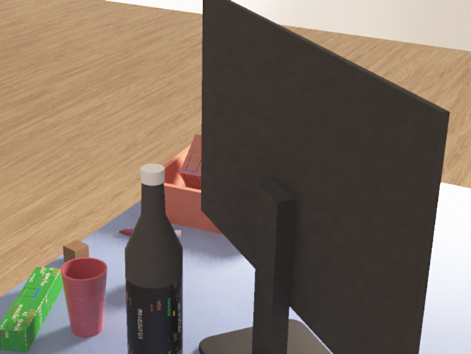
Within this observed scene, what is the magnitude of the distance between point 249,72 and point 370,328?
1.250 ft

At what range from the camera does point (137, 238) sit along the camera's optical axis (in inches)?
43.67

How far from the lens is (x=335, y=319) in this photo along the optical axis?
3.350 feet

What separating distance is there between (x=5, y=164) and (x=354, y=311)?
10.162 ft

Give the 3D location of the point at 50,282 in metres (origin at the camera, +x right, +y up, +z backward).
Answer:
(-0.286, -0.162, -1.347)

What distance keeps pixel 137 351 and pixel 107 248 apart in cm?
39.2

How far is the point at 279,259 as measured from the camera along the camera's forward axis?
1.094 meters

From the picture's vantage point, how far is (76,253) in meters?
1.456

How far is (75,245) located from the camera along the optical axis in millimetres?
1468

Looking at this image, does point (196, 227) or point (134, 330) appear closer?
point (134, 330)

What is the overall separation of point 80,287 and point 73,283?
0.040 ft

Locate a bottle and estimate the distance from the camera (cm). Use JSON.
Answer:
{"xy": [154, 274], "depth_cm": 111.0}

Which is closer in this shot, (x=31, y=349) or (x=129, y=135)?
(x=31, y=349)

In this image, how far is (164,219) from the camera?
3.645ft

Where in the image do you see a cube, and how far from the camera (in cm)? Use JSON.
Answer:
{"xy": [75, 250], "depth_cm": 145.4}

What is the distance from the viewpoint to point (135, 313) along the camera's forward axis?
44.95 inches

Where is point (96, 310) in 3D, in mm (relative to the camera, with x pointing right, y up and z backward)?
(-201, -192, -1260)

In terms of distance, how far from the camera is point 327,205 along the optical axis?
3.273 ft

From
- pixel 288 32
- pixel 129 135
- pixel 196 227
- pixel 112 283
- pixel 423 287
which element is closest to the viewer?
pixel 423 287
